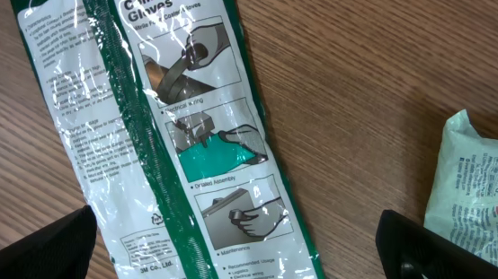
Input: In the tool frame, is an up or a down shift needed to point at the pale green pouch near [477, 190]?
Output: down
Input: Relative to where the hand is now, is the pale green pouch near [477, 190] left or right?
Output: right
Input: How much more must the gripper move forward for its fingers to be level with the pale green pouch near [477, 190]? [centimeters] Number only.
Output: 4.4
